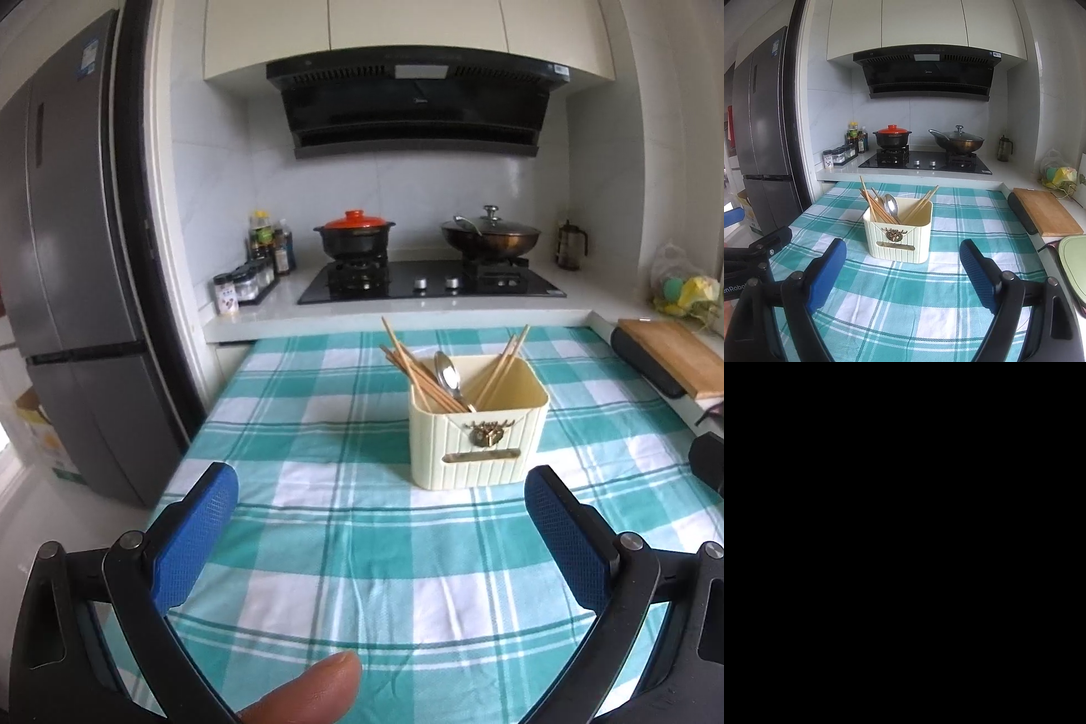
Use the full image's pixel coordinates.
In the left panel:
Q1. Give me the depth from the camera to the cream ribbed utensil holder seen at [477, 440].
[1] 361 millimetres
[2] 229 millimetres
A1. 1

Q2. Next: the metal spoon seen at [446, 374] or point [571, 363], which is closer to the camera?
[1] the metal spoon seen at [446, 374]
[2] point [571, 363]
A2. 1

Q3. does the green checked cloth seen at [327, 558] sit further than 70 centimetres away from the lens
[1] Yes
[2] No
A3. 2

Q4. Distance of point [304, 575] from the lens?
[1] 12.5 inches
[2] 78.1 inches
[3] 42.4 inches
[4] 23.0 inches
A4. 1

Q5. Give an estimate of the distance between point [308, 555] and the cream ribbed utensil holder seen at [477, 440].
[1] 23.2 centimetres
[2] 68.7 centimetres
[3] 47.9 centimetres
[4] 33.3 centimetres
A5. 1

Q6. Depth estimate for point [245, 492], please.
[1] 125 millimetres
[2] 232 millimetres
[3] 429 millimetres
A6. 3

